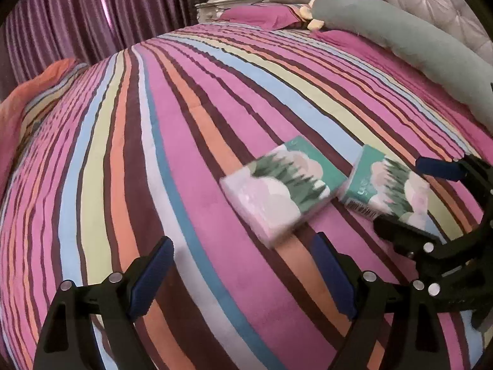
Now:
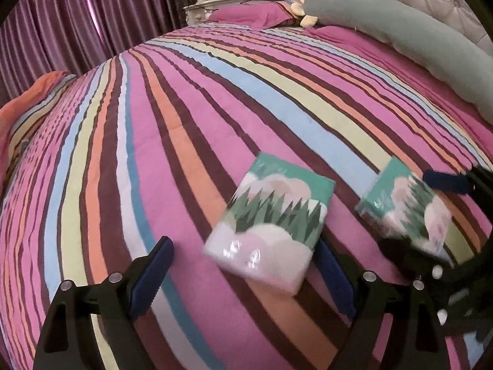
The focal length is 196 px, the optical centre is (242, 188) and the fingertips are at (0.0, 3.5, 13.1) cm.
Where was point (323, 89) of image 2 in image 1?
[323, 84]
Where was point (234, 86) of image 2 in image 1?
[246, 77]
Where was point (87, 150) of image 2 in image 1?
[110, 123]
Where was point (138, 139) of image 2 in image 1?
[161, 114]
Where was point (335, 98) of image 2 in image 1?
[334, 92]
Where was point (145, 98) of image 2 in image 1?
[165, 83]
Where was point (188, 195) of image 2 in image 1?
[209, 155]
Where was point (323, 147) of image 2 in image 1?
[320, 127]
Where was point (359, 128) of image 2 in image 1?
[353, 116]
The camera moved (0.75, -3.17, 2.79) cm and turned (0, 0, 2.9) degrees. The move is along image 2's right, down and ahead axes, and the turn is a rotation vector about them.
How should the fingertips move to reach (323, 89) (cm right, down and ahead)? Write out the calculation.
Same point in image 1: (323, 84)
Lens distortion: too large to triangulate
Estimated depth ≈ 20.6 cm
Right of the camera ≈ 10.1 cm
Down from the camera ≈ -12.3 cm
From the fingertips = (right, down, depth) - fingertips = (10.1, -12.3, 20.6) - (0.0, 3.5, 13.1) = (10.1, -15.8, 7.5) cm
Between the fingers? no
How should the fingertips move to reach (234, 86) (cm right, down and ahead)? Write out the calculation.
Same point in image 1: (246, 77)
Lens distortion: too large to triangulate
Estimated depth ≈ 22.0 cm
Right of the camera ≈ -0.9 cm
Down from the camera ≈ -12.8 cm
From the fingertips = (right, down, depth) - fingertips = (-0.9, -12.8, 22.0) - (0.0, 3.5, 13.1) = (-0.9, -16.3, 8.9) cm
Between the fingers? no
